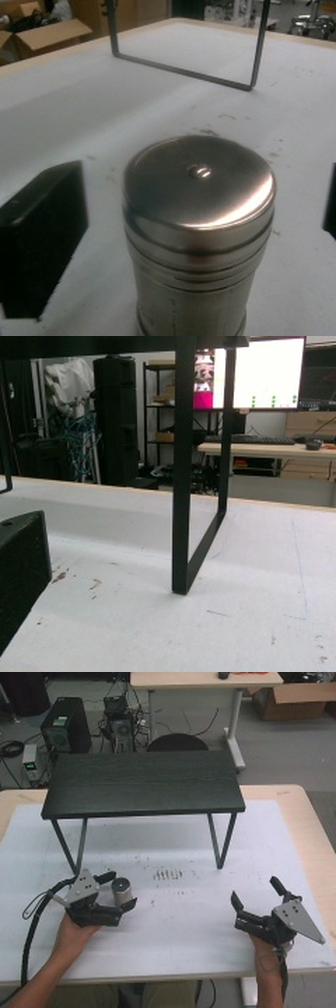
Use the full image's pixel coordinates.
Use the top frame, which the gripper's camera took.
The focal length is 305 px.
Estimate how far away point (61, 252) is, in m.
0.081
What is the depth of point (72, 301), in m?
0.134
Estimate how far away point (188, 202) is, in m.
0.072
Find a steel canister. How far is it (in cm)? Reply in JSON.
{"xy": [199, 231], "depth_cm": 6.6}
